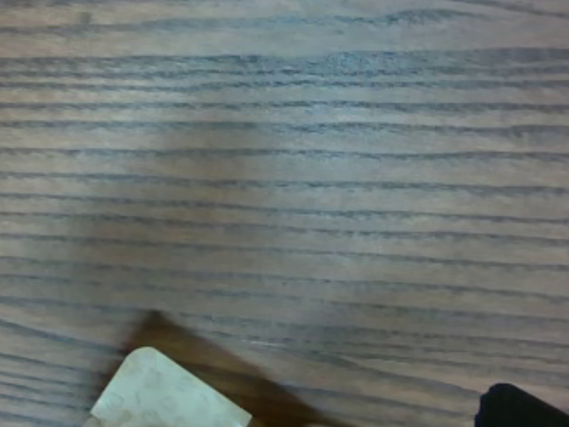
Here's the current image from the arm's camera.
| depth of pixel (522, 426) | 8.8 centimeters |
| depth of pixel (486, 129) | 19.5 centimeters |
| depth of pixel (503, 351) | 20.2 centimeters |
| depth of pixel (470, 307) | 19.9 centimeters |
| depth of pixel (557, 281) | 20.1 centimeters |
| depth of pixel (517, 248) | 19.9 centimeters |
